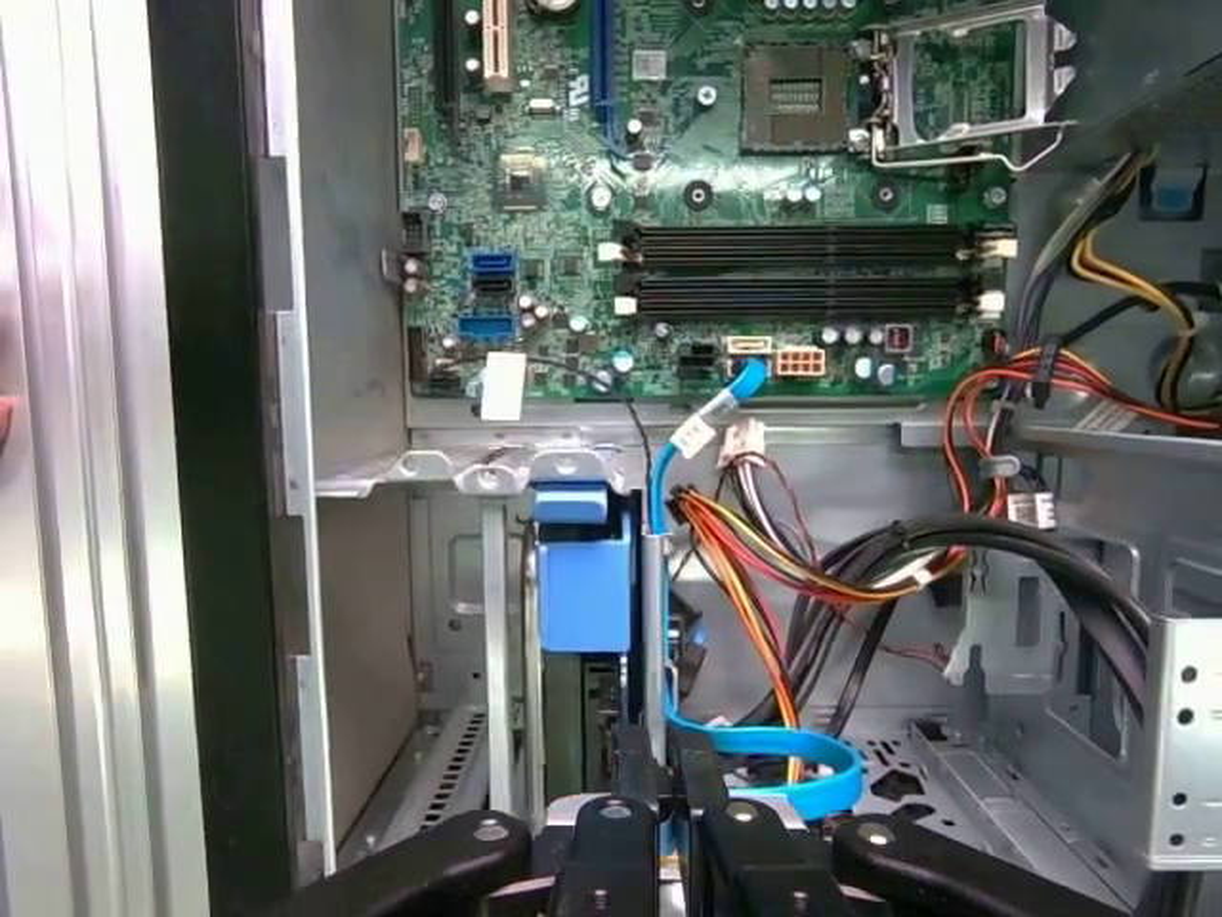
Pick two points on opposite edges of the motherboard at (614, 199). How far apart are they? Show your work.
Physical size ≈ 24.5 cm
Endpoints: (401, 199), (1009, 199)
Apparent size = 1009 − 401 = 608 px
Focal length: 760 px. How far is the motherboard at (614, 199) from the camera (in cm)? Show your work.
Depth = focal length × physical size ÷ apparent size = 760 × 24.5 ÷ 608 = 30.6 cm
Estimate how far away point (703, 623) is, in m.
0.336
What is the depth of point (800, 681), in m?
0.275
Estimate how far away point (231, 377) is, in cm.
15.9
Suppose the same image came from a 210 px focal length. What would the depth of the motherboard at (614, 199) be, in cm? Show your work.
Depth = focal length × physical size ÷ apparent size = 210 × 24.5 ÷ 608 = 8.5 cm
